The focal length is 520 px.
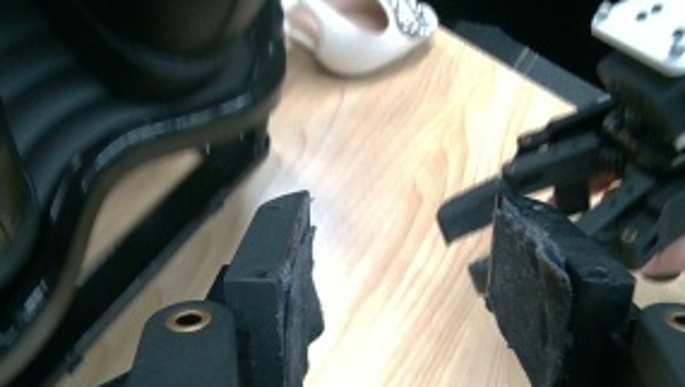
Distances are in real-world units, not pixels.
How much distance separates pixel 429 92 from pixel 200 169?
226mm

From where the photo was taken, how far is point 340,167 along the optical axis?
0.406 metres

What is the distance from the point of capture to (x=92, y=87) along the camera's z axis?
254 mm

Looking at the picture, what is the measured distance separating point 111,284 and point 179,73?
13.2 centimetres

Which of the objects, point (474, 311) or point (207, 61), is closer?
point (207, 61)

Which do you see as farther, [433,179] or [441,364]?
[433,179]

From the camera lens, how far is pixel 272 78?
29.5 centimetres

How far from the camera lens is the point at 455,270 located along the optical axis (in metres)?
0.375

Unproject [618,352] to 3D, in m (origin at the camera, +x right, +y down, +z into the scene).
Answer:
(0.040, 0.023, 0.073)

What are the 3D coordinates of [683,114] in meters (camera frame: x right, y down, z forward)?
(0.138, -0.032, 0.209)

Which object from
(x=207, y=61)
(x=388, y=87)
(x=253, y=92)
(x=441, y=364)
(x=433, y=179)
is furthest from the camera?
(x=388, y=87)

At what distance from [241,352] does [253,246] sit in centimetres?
1.7

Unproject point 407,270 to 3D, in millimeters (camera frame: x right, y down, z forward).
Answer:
(46, 55, 366)

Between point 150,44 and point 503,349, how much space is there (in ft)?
0.930

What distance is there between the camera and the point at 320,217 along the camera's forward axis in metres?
0.375

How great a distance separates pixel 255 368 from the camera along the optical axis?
2.95 inches

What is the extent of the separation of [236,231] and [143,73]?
5.28 inches

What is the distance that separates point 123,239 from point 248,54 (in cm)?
13.7

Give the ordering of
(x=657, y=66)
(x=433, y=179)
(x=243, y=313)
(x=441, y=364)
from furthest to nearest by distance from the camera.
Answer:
(x=433, y=179), (x=441, y=364), (x=657, y=66), (x=243, y=313)

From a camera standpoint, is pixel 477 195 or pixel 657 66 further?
pixel 477 195

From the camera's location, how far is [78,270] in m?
0.219

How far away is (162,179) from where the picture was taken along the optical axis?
363 mm

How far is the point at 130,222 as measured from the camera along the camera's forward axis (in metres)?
0.338
